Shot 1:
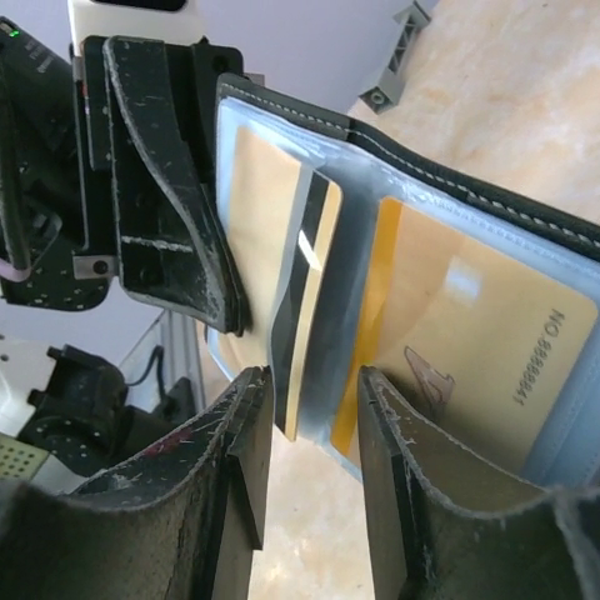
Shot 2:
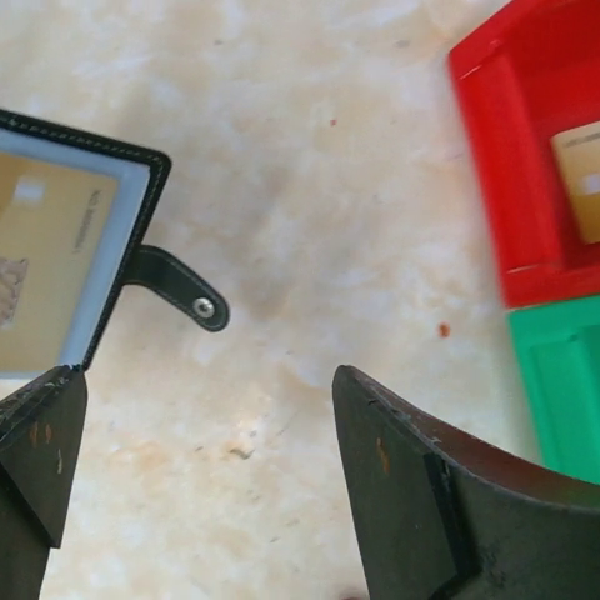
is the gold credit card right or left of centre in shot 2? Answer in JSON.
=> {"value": "left"}
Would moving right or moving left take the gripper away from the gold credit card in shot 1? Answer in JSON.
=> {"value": "left"}
